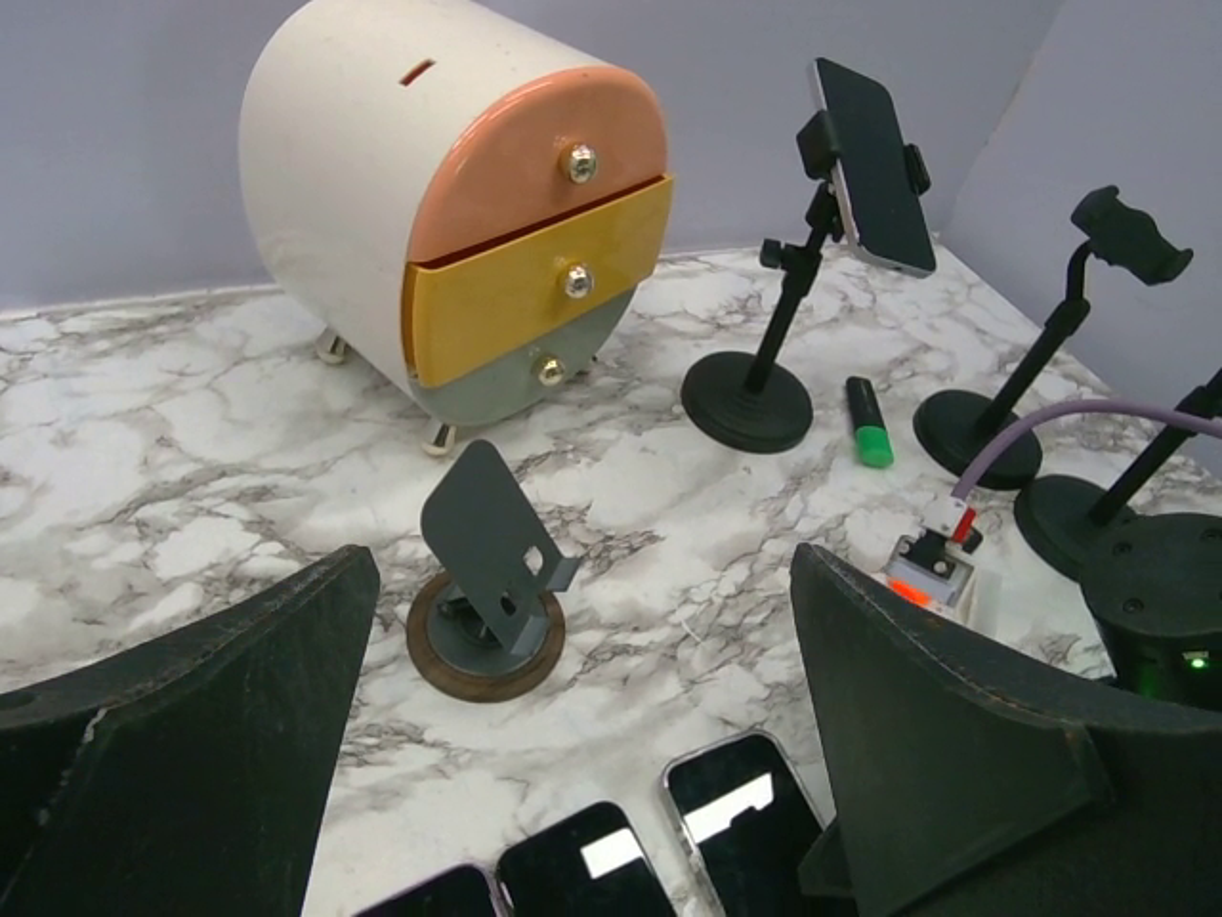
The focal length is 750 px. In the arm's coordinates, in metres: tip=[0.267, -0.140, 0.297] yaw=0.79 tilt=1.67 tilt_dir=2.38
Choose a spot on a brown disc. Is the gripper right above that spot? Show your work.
Brown disc: pixel (455, 682)
Where the gripper would land: below the image
Offset right in the image ≈ -0.033 m
Offset up in the image ≈ 0.121 m
Image right, in the arm's axes = (cos(yaw), sin(yaw)) = (cos(0.79), sin(0.79)) = (0.704, 0.710)
Image up, in the arm's axes = (-sin(yaw), cos(yaw)) = (-0.710, 0.704)
Move = offset right × image right + offset up × image up = -0.033 × (0.704, 0.710) + 0.121 × (-0.710, 0.704) = (-0.109, 0.062) m
Target = tip + move = (0.267, -0.140) + (-0.109, 0.062) = (0.158, -0.078) m
Length of the move = √((-0.109)² + 0.062²) = 0.125 m
Lined up (within 0.02 m)? 0.125 ≥ 0.02, so no
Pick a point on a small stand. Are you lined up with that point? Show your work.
Small stand: pixel (464, 640)
Where the gripper would land: below the image
Offset right in the image ≈ -0.032 m
Offset up in the image ≈ 0.144 m
Image right, in the arm's axes = (cos(yaw), sin(yaw)) = (cos(0.79), sin(0.79)) = (0.704, 0.710)
Image up, in the arm's axes = (-sin(yaw), cos(yaw)) = (-0.710, 0.704)
Move = offset right × image right + offset up × image up = -0.032 × (0.704, 0.710) + 0.144 × (-0.710, 0.704) = (-0.125, 0.079) m
Target = tip + move = (0.267, -0.140) + (-0.125, 0.079) = (0.142, -0.061) m
Length of the move = √((-0.125)² + 0.079²) = 0.148 m
Lined up (within 0.02 m)? 0.148 ≥ 0.02, so no
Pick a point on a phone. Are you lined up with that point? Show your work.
Phone: pixel (875, 195)
Where the gripper would land: below the image
Offset right in the image ≈ 0.173 m
Offset up in the image ≈ 0.339 m
Image right, in the arm's axes = (cos(yaw), sin(yaw)) = (cos(0.79), sin(0.79)) = (0.704, 0.710)
Image up, in the arm's axes = (-sin(yaw), cos(yaw)) = (-0.710, 0.704)
Move = offset right × image right + offset up × image up = 0.173 × (0.704, 0.710) + 0.339 × (-0.710, 0.704) = (-0.119, 0.361) m
Target = tip + move = (0.267, -0.140) + (-0.119, 0.361) = (0.148, 0.221) m
Length of the move = √((-0.119)² + 0.361²) = 0.380 m
Lined up (within 0.02 m)? 0.380 ≥ 0.02, so no
